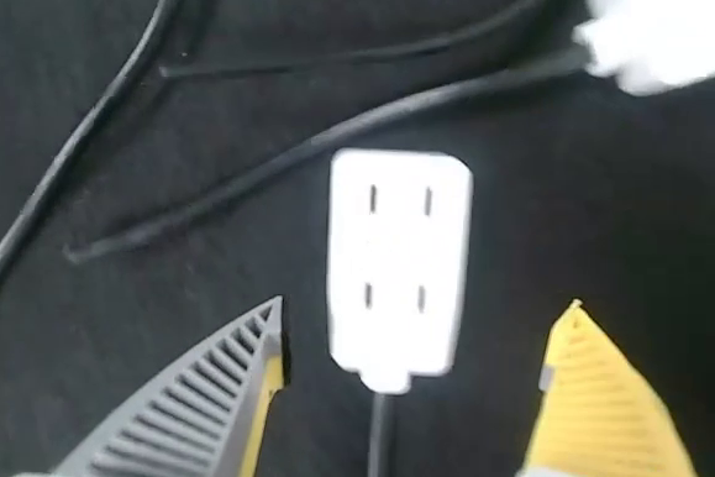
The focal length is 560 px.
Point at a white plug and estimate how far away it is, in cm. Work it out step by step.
Pixel: (400, 204)
Opposite edges: (392, 393), (403, 153)
Apparent size = sqrt((403 - 392)**2 + (393 - 153)**2) = 240 px
Physical size ~ 5.7 cm
Distance = focal length * physical size / apparent size = 560 * 5.7 / 240 = 13.3 cm
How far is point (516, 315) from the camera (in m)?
0.143
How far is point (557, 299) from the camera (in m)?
0.143
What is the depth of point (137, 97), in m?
0.139
